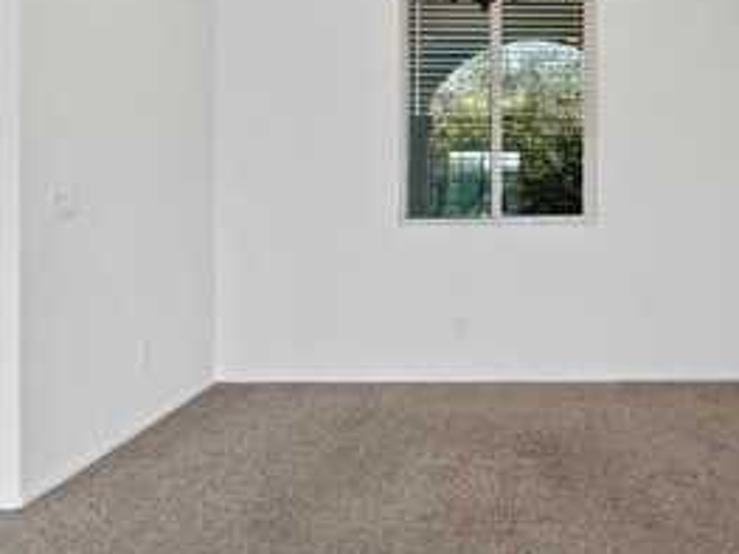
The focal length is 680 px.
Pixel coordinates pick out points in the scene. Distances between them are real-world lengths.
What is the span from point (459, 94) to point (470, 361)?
1.78 metres

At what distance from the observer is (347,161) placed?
454 cm

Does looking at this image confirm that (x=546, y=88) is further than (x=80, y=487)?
Yes

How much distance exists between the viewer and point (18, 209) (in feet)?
9.71

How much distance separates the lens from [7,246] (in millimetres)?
2979

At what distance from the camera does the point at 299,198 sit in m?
4.62

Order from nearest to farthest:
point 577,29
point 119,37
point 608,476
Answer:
point 608,476
point 119,37
point 577,29

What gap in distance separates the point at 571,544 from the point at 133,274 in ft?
8.30

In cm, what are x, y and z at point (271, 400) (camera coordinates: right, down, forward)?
(-51, 69, 435)

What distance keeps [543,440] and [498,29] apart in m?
2.64

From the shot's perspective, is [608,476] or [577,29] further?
[577,29]

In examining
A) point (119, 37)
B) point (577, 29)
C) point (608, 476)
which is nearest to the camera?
point (608, 476)

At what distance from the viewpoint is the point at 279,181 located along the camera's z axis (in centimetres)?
463

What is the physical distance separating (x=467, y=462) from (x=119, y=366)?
1.77m

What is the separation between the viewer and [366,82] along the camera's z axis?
4.46m

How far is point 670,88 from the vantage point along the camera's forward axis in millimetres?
4063

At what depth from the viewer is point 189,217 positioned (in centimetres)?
440

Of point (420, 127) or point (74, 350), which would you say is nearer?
point (74, 350)

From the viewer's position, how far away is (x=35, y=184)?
305 centimetres

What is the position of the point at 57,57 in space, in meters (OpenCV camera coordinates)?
(-1.24, -0.94, 3.10)

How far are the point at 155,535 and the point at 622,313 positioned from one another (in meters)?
2.90

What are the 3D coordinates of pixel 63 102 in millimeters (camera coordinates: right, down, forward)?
(-1237, -767, 3169)

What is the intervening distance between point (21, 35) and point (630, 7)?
334cm
